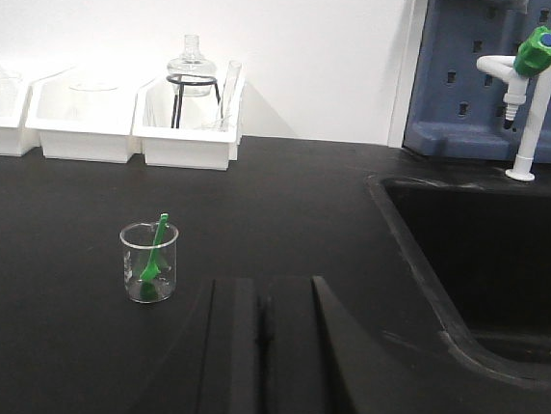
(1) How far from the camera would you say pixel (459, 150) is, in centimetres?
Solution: 83.0
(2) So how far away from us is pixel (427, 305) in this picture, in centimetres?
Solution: 45.5
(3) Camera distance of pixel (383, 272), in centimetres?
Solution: 50.4
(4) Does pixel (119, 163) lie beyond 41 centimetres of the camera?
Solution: yes
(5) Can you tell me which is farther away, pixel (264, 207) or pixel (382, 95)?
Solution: pixel (382, 95)
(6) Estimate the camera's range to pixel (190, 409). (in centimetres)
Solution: 7.4
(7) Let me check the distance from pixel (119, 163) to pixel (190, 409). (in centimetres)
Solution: 70.5
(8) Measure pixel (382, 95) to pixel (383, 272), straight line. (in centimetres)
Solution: 50.0
